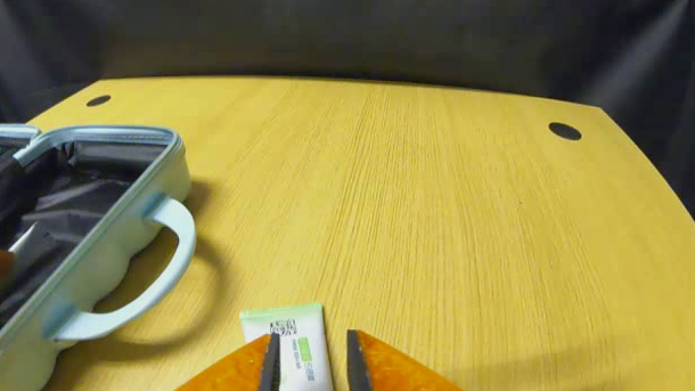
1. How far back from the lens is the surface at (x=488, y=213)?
About 35.3 cm.
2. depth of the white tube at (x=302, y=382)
20.8 cm.
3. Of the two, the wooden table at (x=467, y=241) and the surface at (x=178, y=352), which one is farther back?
That would be the wooden table at (x=467, y=241).
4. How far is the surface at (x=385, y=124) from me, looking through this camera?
Roughly 50.5 cm.
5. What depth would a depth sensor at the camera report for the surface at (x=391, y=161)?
42.8 cm, roughly.
